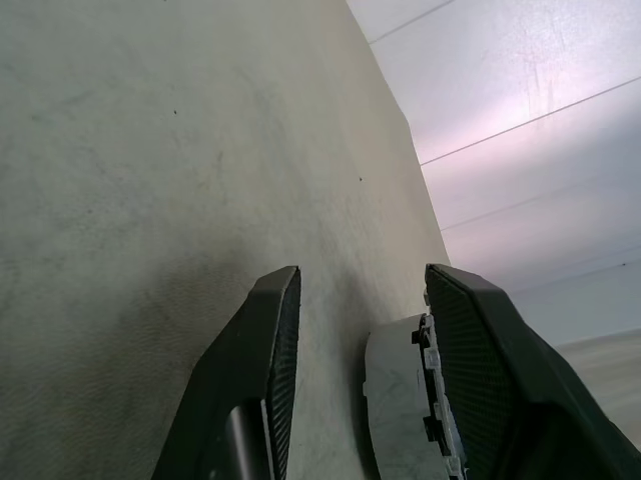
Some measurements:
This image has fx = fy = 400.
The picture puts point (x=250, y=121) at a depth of 16.1 centimeters.
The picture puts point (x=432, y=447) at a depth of 14.8 centimeters.
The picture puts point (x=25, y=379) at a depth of 6.2 centimeters.
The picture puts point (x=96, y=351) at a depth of 7.3 centimeters.
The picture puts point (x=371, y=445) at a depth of 17.0 centimeters.
